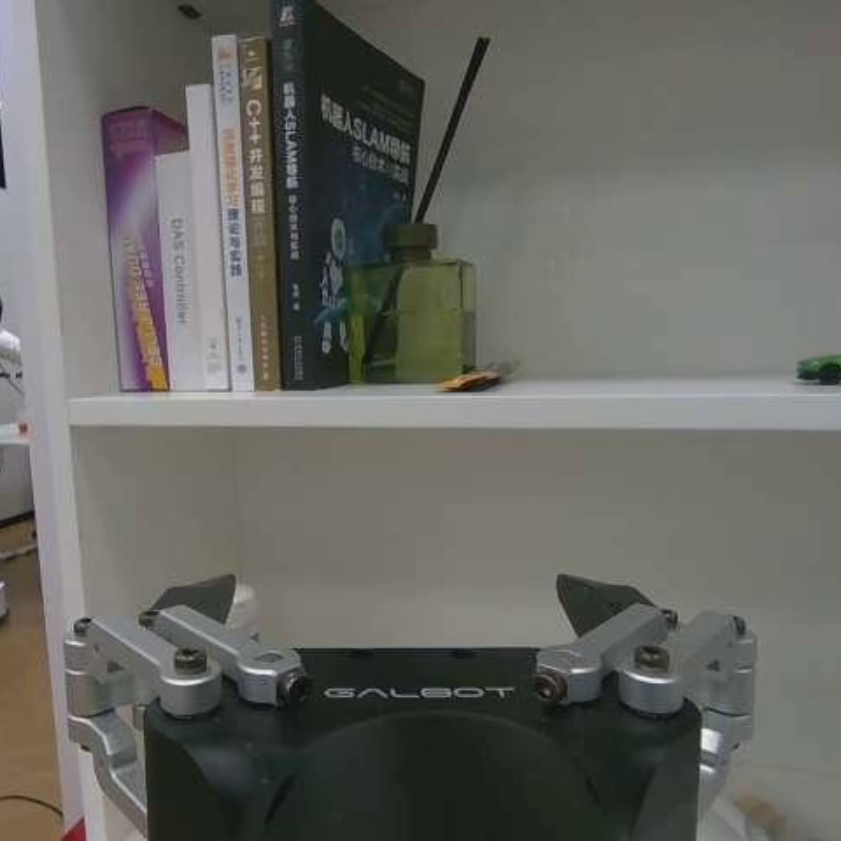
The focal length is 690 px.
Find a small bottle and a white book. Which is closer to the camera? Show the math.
Small bottle: pixel (412, 305), depth ≈ 50.4 cm
White book: pixel (225, 44), depth ≈ 45.7 cm
Depths: 45.7 < 50.4
Answer: white book
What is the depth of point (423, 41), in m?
0.600
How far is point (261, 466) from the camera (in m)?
0.700
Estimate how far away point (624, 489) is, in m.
0.601
